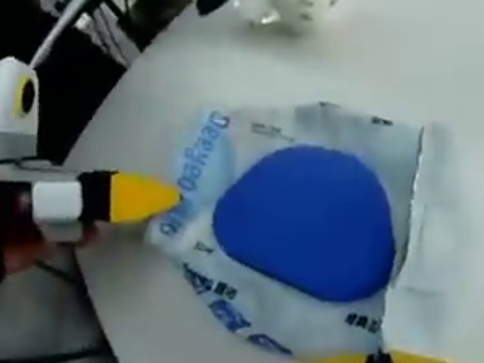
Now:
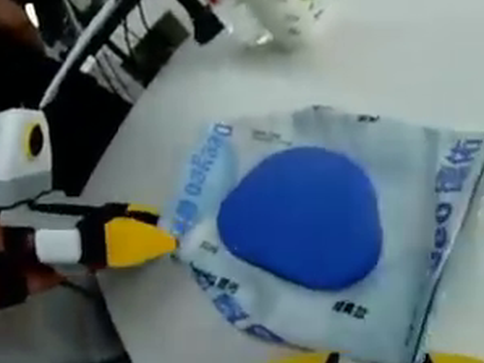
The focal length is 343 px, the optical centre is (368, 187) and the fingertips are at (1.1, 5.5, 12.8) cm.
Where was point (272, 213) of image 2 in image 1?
[275, 214]
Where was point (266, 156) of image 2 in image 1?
[267, 152]
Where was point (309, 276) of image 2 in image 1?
[317, 286]
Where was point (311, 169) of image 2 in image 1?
[318, 170]
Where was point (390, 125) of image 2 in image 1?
[405, 131]
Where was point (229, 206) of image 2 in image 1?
[226, 205]
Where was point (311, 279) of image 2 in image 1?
[319, 289]
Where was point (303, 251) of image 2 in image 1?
[310, 260]
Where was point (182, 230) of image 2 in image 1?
[173, 227]
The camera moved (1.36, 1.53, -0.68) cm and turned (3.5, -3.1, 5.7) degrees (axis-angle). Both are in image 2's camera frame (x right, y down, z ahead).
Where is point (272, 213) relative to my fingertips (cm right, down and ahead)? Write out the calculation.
In image 1: (275, 214)
Lens distortion: small
Without the rotation = (275, 214) rotated by (-3.5, 3.1, -5.7) degrees = (298, 243)
Parallax in y = 243 - 213 = 30 px
Pixels from centre = 243 - 187 = 56 px
Depth = (focal length * move down - pixels from centre * move ahead) / parallax = (343 * 1.53 - 56 * (-0.68)) / 30 = (524.79 - (-38.08)) / 30 = 562.87 / 30 = 18.8 cm
Right of the camera = (x - centre x) * depth / focal length = (272 - 368) * 18.8 / 343 = -5.3 cm
Down from the camera = (y - centre y) * depth / focal length = (213 - 187) * 18.8 / 343 = 1.4 cm
Offset = (right, down, depth) - fingertips = (-5.3, 1.4, 18.8) - (1.1, 5.5, 12.8) = (-6.4, -4.1, 6.0) cm
Between the fingers? no
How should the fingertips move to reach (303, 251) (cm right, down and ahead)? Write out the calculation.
In image 1: (310, 260)
Lens distortion: small
Without the rotation = (310, 260) rotated by (-3.5, 3.1, -5.7) degrees = (337, 286)
Parallax in y = 286 - 251 = 35 px
Pixels from centre = 286 - 187 = 99 px
Depth = (focal length * move down - pixels from centre * move ahead) / parallax = (343 * 1.53 - 99 * (-0.68)) / 35 = (524.79 - (-67.32)) / 35 = 592.11 / 35 = 16.9 cm
Right of the camera = (x - centre x) * depth / focal length = (303 - 368) * 16.9 / 343 = -3.2 cm
Down from the camera = (y - centre y) * depth / focal length = (251 - 187) * 16.9 / 343 = 3.2 cm
Offset = (right, down, depth) - fingertips = (-3.2, 3.2, 16.9) - (1.1, 5.5, 12.8) = (-4.3, -2.3, 4.1) cm
Between the fingers? no
